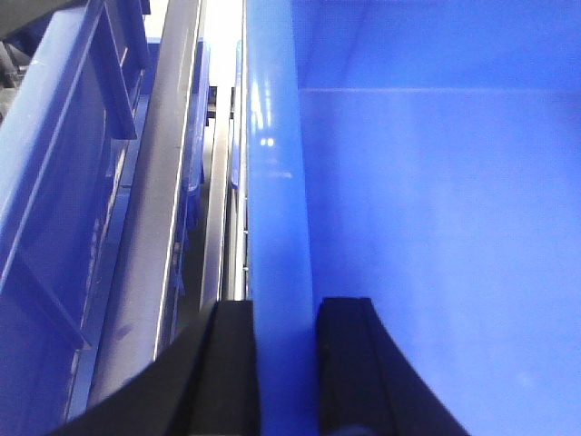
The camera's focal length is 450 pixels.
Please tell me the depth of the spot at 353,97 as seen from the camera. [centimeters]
approx. 33.5 cm
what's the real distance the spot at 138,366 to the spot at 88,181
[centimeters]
approx. 12.3 cm
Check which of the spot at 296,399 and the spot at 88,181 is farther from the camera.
the spot at 88,181
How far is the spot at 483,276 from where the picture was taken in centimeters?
approx. 28.6 cm
